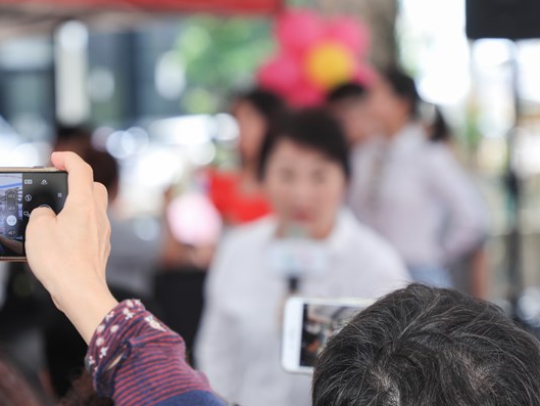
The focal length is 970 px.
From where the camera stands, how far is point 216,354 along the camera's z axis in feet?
8.54

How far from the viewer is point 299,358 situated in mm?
1438

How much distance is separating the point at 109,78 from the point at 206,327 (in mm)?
19408

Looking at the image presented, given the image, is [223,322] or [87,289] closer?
[87,289]

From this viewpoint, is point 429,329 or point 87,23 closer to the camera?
point 429,329

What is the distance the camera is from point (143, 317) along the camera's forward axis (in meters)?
0.92

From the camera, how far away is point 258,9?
6.00m

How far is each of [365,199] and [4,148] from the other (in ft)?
30.1

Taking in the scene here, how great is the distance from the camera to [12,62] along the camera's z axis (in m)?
19.7

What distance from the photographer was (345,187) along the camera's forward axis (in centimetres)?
270

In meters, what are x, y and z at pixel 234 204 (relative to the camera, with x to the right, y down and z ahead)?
(-0.16, 0.00, 4.28)

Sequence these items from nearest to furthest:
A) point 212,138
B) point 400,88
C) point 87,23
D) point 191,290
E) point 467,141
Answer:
point 191,290 → point 400,88 → point 87,23 → point 467,141 → point 212,138

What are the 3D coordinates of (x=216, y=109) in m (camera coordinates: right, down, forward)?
(-0.97, -1.69, 17.70)

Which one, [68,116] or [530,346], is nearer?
[530,346]

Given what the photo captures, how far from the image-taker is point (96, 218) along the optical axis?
3.30 feet

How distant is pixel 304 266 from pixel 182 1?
3659 mm

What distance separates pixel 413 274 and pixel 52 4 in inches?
165

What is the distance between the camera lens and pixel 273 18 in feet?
21.4

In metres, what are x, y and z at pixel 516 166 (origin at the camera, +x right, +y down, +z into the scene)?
(1.18, -0.18, 4.77)

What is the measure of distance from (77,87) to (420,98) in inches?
534

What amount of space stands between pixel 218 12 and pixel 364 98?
2309mm

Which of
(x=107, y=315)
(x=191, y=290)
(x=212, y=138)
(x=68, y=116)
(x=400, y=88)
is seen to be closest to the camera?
(x=107, y=315)

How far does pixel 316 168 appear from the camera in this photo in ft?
8.53
